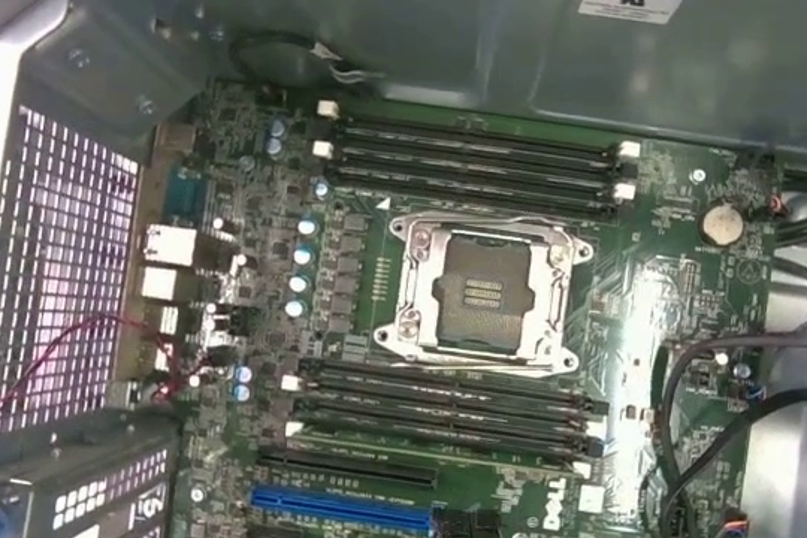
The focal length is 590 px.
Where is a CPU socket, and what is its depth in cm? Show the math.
Position in the image: (486, 283)
Edge pixels: (401, 284), (566, 303)
Size in the image = √((566 - 401)² + (303 - 284)²) = 166 px
Actual size ≈ 8.3 cm
Distance = focal length · actual size / size in the image = 590 · 8.3 / 166 = 29.5 cm
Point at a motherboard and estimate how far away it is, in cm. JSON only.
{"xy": [426, 302], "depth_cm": 29.6}
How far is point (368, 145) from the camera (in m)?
0.300
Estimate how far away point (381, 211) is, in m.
0.302
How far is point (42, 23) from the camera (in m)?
0.170
